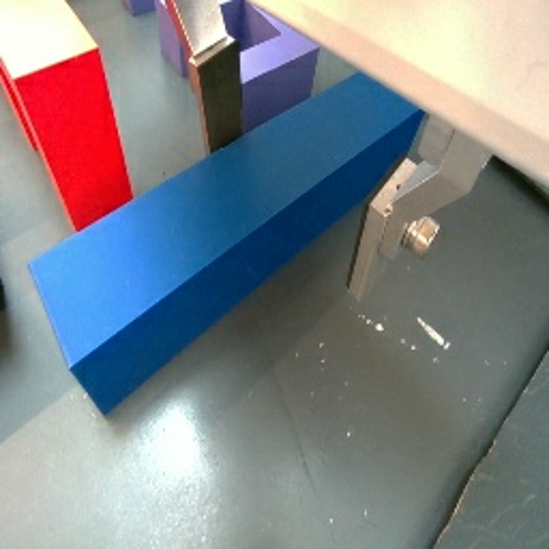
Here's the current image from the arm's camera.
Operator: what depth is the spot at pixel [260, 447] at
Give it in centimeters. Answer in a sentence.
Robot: The spot at pixel [260, 447] has a depth from the camera of 13.3 cm.
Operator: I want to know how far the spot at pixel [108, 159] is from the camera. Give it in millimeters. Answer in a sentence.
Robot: The spot at pixel [108, 159] appears at a camera distance of 151 mm.
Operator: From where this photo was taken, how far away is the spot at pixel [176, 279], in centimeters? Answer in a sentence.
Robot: The spot at pixel [176, 279] is at a depth of 11.9 cm.
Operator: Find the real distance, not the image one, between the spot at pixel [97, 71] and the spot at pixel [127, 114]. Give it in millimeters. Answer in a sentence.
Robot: Measured point to point, the spot at pixel [97, 71] and the spot at pixel [127, 114] are 87 mm apart.
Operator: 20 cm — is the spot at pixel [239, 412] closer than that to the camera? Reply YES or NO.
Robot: YES
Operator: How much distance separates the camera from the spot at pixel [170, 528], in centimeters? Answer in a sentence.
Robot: Along the camera's viewing axis, the spot at pixel [170, 528] is 11.8 cm out.
